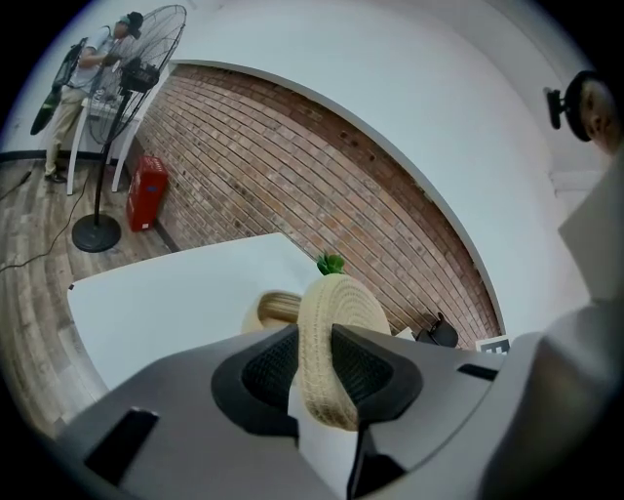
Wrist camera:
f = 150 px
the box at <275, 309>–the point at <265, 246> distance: 12.9 inches.
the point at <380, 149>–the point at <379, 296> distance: 32.3 inches.
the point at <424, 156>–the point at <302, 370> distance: 33.2 inches.
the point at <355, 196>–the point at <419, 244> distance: 17.7 inches.
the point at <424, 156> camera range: 20.1 inches.
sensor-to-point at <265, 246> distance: 21.9 inches.
